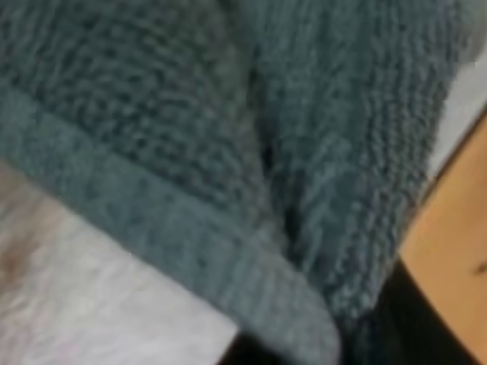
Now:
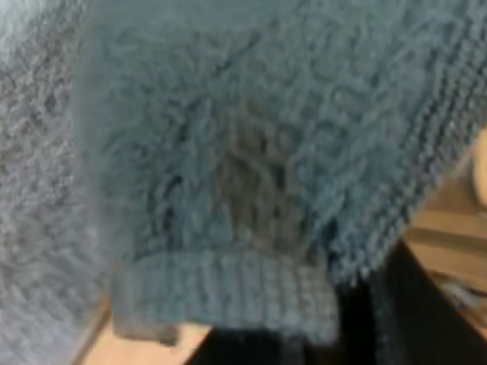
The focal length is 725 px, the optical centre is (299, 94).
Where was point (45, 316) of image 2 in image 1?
out of view
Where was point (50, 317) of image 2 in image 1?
out of view
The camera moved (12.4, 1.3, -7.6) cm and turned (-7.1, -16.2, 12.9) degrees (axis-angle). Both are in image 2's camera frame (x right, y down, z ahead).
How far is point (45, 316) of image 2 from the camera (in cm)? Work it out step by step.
In image 1: out of view, so can't triangulate
Estimated depth ≈ 27.9 cm
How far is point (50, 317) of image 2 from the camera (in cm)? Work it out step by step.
In image 1: out of view, so can't triangulate
Estimated depth ≈ 28.0 cm
